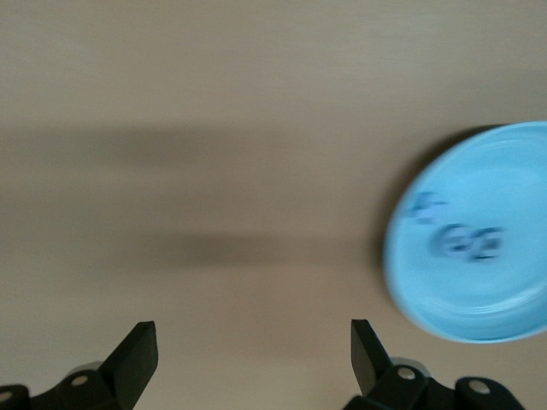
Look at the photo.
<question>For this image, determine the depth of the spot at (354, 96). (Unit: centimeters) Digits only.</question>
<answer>25.4</answer>
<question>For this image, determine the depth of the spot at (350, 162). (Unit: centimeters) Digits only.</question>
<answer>26.9</answer>
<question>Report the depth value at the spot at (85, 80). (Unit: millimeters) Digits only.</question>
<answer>244</answer>
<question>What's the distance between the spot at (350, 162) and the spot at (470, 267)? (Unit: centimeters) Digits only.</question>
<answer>14.9</answer>
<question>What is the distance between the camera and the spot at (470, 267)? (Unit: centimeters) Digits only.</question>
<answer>29.6</answer>
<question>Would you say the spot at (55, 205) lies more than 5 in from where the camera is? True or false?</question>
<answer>true</answer>
